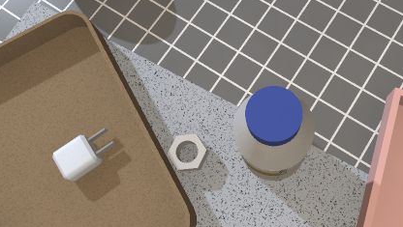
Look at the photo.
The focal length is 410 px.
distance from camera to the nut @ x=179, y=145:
31.8 cm.
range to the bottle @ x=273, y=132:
20.8 cm.
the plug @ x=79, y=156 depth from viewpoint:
31.9 cm.
